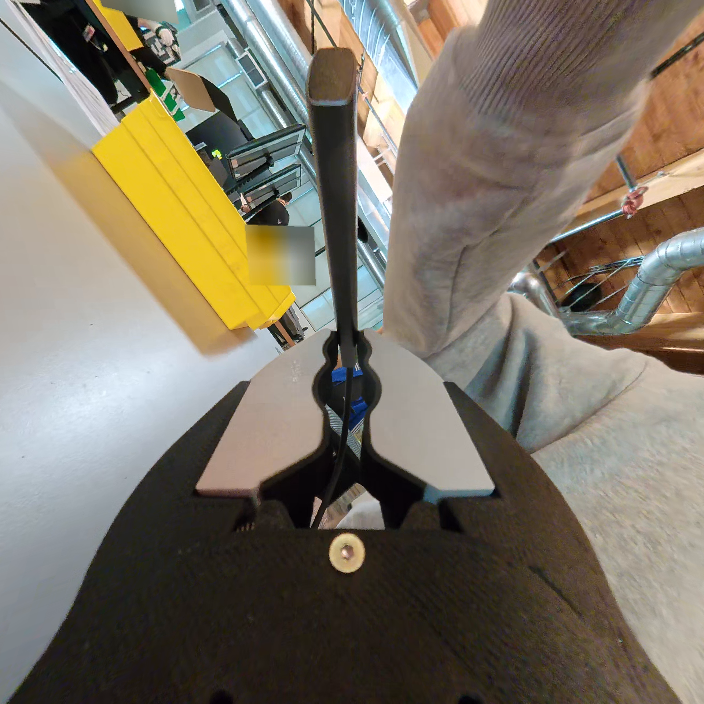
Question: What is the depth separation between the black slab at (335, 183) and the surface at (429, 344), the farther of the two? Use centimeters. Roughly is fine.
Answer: 18 centimeters

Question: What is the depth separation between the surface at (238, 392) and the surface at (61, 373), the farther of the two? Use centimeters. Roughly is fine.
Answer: 3 centimeters

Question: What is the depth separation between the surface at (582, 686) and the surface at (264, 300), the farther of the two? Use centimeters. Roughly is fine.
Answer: 36 centimeters

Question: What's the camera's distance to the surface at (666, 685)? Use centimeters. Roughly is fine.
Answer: 4 centimeters

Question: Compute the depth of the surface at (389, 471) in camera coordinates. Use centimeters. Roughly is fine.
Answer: 7 centimeters

